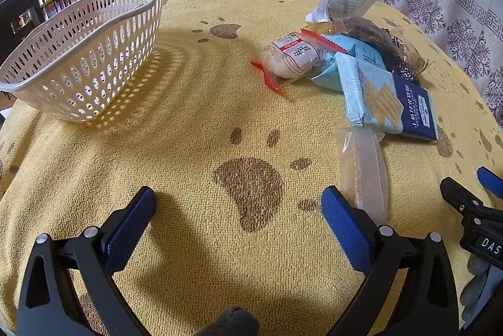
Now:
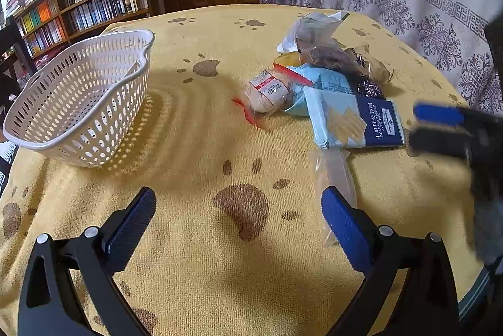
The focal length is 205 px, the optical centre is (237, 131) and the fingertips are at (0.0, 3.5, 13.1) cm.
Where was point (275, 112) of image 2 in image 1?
[299, 80]
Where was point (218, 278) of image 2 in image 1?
[206, 274]
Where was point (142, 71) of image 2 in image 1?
[148, 8]
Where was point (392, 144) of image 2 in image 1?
[427, 137]
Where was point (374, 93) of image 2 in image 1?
[410, 77]
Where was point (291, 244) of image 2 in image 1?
[305, 242]
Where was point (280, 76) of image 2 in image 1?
[309, 39]
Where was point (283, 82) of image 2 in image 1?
[312, 45]
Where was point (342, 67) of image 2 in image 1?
[378, 42]
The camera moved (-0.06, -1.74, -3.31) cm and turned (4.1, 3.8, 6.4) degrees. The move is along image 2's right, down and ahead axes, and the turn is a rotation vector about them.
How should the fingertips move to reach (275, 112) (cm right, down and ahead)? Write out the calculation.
Match in image 1: (299, 80)
Lens distortion: too large to triangulate
Depth by eye: about 21.4 cm
Right of the camera = (x - centre x) * depth / focal length = (275 - 237) * 21.4 / 205 = 4.0 cm
Down from the camera = (y - centre y) * depth / focal length = (112 - 131) * 21.4 / 205 = -2.0 cm
From the fingertips = (right, down, depth) - fingertips = (4.0, -2.0, 21.4) - (0.0, 3.5, 13.1) = (4.0, -5.5, 8.3) cm
Between the fingers? no
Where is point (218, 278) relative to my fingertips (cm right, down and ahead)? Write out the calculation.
Match in image 1: (206, 274)
Lens distortion: too large to triangulate
Depth by eye: about 11.2 cm
Right of the camera: about -1.2 cm
Down from the camera: about 9.9 cm
From the fingertips = (right, down, depth) - fingertips = (-1.2, 9.9, 11.2) - (0.0, 3.5, 13.1) = (-1.2, 6.4, -1.9) cm
Between the fingers? no
